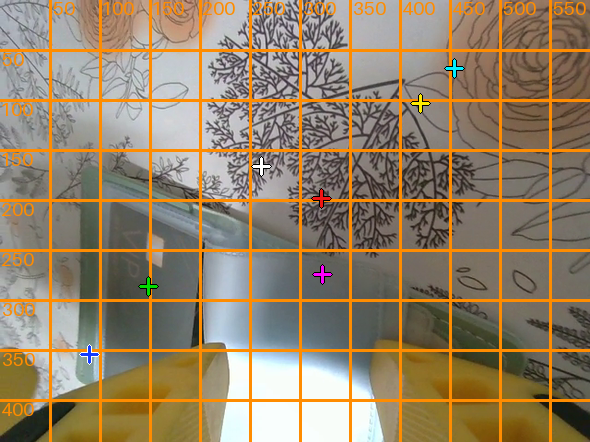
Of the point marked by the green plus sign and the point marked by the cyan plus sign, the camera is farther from the point marked by the green plus sign.
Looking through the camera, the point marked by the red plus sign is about 0.099 m away.
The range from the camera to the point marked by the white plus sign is 0.108 m.
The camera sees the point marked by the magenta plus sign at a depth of 0.098 m.
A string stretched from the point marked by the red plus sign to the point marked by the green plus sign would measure 0.080 m.
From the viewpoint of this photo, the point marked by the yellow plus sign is 0.082 m away.
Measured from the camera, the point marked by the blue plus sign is 0.175 m away.
